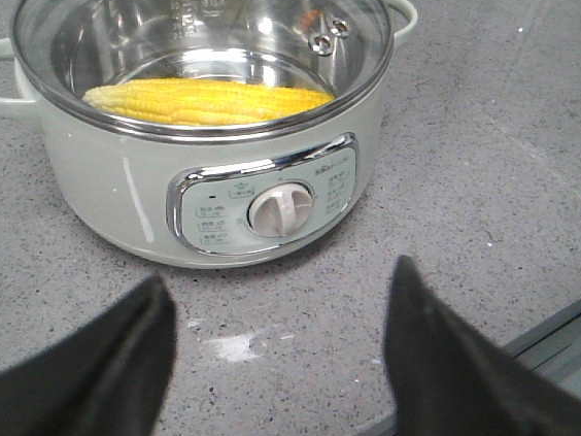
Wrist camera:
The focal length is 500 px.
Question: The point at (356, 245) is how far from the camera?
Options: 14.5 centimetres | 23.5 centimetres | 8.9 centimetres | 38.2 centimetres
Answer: 38.2 centimetres

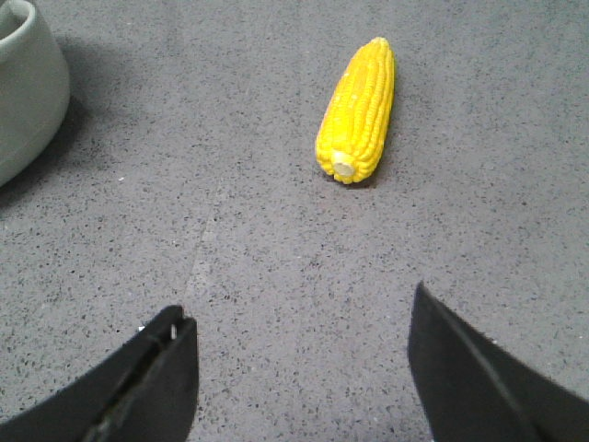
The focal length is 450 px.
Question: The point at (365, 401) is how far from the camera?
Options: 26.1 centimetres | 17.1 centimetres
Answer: 26.1 centimetres

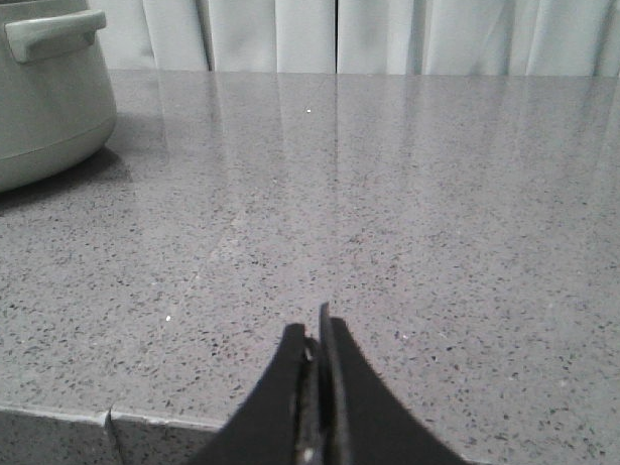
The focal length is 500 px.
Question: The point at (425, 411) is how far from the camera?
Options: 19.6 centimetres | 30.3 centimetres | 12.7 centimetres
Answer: 19.6 centimetres

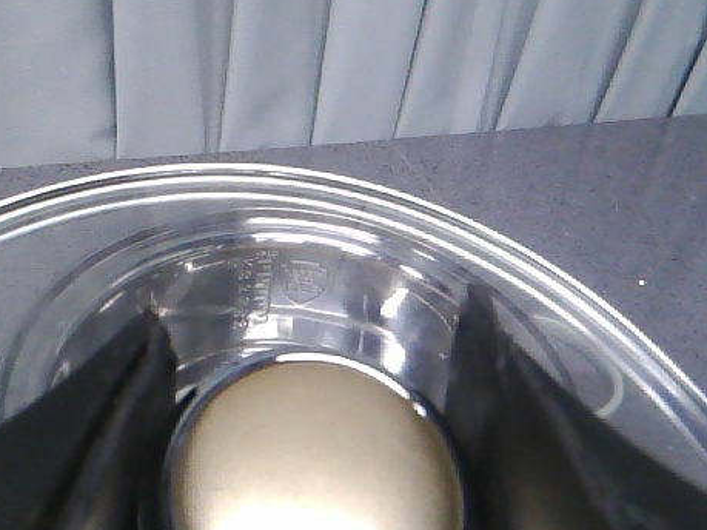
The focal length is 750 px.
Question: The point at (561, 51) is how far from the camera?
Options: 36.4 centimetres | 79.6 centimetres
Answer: 79.6 centimetres

